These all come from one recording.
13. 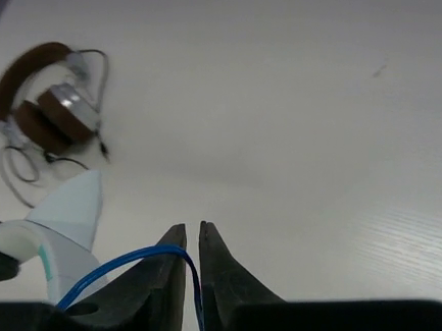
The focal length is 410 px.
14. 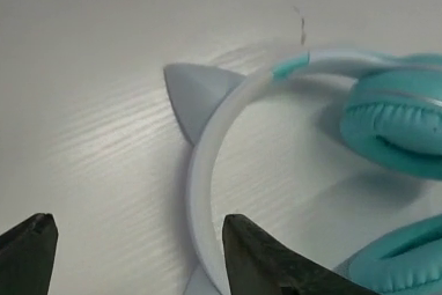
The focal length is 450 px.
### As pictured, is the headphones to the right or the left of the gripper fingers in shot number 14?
Right

